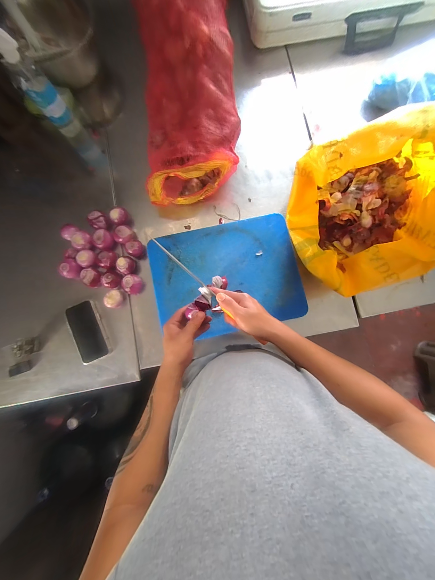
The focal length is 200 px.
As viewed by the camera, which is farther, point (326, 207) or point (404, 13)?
point (404, 13)

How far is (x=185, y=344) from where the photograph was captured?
41.1 cm

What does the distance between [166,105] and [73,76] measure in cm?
33.0

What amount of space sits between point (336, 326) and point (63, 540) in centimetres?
123.7

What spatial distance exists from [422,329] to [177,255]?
1747 mm

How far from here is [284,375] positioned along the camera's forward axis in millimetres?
316

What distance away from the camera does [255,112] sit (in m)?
0.634

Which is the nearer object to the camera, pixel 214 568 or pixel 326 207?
pixel 214 568

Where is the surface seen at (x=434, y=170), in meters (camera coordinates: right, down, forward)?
(0.428, -0.237, 0.404)

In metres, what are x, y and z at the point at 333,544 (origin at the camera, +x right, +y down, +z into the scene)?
(0.075, 0.164, 0.132)

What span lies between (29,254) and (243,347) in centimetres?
70.6

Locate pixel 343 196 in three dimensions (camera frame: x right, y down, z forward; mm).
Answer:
(291, -216, 474)

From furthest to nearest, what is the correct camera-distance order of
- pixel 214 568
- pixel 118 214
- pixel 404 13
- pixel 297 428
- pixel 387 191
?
pixel 404 13
pixel 118 214
pixel 387 191
pixel 297 428
pixel 214 568

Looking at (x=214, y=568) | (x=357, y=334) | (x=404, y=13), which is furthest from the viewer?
(x=357, y=334)

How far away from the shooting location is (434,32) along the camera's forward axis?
25.37 inches

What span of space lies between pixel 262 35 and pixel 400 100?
444 mm

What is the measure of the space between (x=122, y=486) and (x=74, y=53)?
40.61 inches

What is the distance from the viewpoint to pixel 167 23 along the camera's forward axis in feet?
1.540

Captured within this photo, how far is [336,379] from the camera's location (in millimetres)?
344

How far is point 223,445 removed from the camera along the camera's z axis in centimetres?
20.7

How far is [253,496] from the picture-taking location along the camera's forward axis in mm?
161

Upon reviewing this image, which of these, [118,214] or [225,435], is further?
[118,214]

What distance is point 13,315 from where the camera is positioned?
61.0cm
